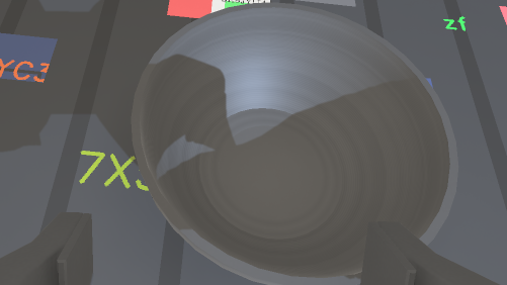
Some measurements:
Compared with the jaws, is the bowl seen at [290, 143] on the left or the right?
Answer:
right
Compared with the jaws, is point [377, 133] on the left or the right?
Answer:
right
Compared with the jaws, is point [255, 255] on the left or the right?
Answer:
right
